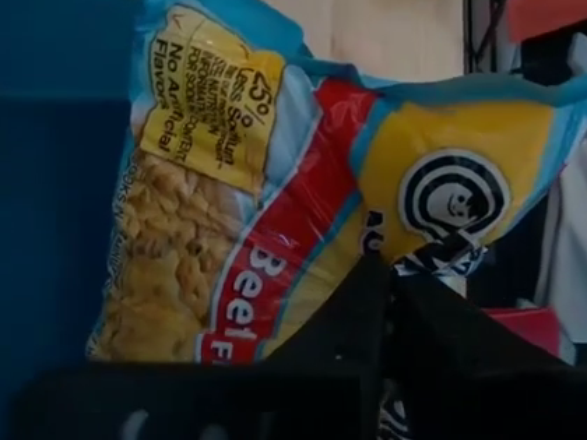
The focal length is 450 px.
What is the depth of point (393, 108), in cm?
9.2
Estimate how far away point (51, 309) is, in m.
0.14
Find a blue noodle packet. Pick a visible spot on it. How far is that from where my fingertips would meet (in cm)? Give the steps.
Where the fingertips would meet: pixel (392, 278), depth ≈ 11.0 cm
Blue noodle packet: pixel (305, 180), depth ≈ 9.4 cm
Forward = object depth − fingertip depth = 9.4 − 11.0 = -1.6 cm
Right of the fingertips ≈ -1.9 cm
Down from the fingertips ≈ -2.3 cm
Total distance = √(forward² + right² + down²) = √((-1.6)² + (-1.9)² + (-2.3)²) = 3.4 cm
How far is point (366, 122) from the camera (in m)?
0.09
